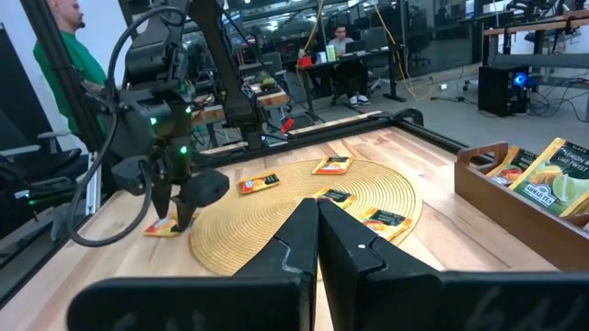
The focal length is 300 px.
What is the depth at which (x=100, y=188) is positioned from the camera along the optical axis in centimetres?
69.6

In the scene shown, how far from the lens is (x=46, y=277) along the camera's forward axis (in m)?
0.44

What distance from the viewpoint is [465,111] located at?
10.680ft

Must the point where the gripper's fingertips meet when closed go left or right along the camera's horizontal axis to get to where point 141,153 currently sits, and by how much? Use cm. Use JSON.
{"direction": "left", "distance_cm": 19.4}

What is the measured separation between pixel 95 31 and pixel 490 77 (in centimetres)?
428.7

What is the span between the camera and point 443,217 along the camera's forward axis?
0.39 m

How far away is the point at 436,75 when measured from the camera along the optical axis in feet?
14.57

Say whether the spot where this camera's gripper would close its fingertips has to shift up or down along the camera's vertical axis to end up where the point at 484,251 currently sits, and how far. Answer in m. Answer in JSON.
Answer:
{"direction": "down", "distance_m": 0.075}

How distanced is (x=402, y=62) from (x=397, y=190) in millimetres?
4434

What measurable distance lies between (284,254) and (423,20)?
4.97 metres

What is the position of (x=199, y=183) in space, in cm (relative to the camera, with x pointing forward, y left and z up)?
(41.8, 13.1, -2.5)

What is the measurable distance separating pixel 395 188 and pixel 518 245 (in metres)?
0.18

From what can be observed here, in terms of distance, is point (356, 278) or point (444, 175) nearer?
point (356, 278)

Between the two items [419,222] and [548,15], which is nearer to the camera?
[419,222]

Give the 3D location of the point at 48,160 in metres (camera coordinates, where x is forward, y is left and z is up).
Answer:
(2.455, 2.031, 0.040)

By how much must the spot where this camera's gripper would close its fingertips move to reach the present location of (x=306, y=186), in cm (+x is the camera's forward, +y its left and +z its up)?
(44.6, -1.6, -2.0)

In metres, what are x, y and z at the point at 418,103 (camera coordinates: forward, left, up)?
(3.936, -1.662, 0.820)

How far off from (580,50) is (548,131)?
1.22 meters

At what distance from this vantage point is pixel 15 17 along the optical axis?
2.92 metres

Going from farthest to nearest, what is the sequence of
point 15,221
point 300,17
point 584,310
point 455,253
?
point 300,17 → point 15,221 → point 455,253 → point 584,310

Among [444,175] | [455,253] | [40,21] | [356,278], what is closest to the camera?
[356,278]

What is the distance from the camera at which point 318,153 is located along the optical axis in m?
0.71

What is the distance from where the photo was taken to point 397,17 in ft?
13.63

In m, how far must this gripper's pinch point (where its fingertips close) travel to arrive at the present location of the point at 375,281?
0.06

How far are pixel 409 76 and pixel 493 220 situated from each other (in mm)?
4572

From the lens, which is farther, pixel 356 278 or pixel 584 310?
pixel 356 278

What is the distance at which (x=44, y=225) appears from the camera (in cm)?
266.6
